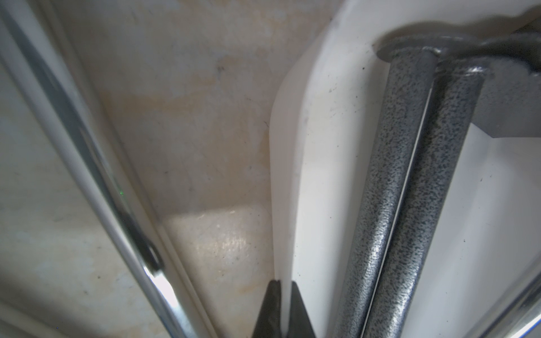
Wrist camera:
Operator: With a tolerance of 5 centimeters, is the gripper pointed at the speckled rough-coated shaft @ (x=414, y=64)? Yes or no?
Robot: no
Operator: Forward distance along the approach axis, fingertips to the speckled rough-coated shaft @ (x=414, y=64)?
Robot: Around 3.6 centimeters forward.
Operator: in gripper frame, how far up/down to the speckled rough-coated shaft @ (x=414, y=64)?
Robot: Go 9.1 centimeters up.
